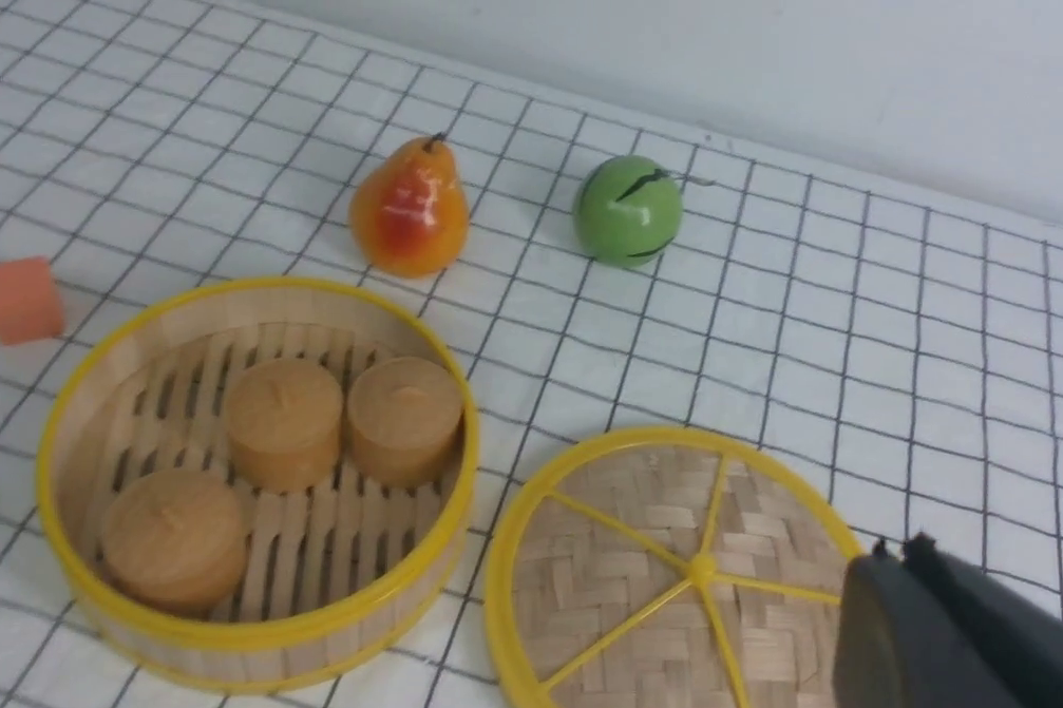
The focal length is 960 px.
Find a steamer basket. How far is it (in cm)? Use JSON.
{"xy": [254, 652], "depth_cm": 44.6}
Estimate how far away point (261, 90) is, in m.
0.790
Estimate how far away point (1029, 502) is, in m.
0.601
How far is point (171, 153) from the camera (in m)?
0.734
